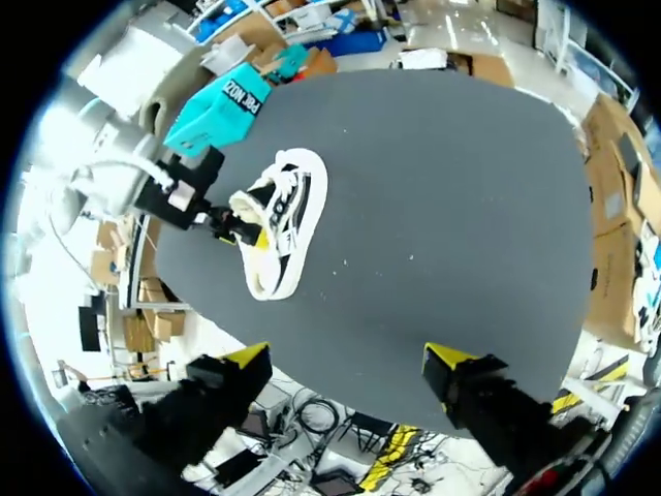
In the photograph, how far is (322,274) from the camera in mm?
335

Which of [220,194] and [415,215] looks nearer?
[415,215]

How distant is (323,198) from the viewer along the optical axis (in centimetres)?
34.6

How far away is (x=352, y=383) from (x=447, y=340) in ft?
0.504

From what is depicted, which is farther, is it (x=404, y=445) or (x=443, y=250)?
(x=404, y=445)

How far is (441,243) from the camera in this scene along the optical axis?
11.01 inches

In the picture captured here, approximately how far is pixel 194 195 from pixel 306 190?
0.567ft

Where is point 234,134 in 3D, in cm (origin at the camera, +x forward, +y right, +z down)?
(45.5, -29.6, -34.9)

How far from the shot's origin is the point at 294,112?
42.6 centimetres

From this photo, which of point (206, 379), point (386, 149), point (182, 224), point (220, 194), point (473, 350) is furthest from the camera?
point (220, 194)

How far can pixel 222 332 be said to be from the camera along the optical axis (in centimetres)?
138.8

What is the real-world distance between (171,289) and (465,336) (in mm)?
744

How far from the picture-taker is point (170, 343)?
1700 mm

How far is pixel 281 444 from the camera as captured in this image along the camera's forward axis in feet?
2.604

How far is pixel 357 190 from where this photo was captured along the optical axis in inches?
13.15

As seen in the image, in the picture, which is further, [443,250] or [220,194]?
[220,194]

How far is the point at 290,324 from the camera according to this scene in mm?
343

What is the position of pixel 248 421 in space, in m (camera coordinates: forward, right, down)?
(0.820, -0.496, 0.812)

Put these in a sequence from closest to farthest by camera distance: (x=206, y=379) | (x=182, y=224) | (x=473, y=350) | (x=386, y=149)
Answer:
1. (x=206, y=379)
2. (x=182, y=224)
3. (x=473, y=350)
4. (x=386, y=149)

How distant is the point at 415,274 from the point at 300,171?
0.761 feet

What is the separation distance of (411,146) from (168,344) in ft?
9.034

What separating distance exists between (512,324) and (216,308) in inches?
21.81

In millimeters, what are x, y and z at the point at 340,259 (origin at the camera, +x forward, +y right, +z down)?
(328, -6, -6)
